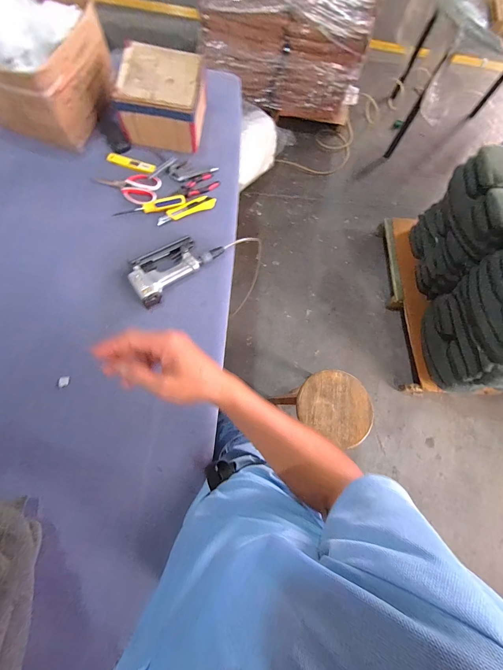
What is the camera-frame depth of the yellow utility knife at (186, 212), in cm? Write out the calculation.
Edges: (158, 219), (216, 200)
Physical span across the view ≈ 17.4 cm
Span in pixels = √((216 - 158)² + (219 - 200)²) = 61 px
Focal length ≈ 280 px
Depth = focal length × physical span / span in pixels = 280 × 17.4 / 61 = 79.9 cm
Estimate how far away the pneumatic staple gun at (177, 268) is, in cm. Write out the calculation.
Edges: (147, 308), (226, 246)
Physical span across the view ≈ 26.2 cm
Span in pixels = √((226 - 147)² + (308 - 246)²) = 100 px
Depth = focal length × physical span / span in pixels = 280 × 26.2 / 100 = 73.4 cm
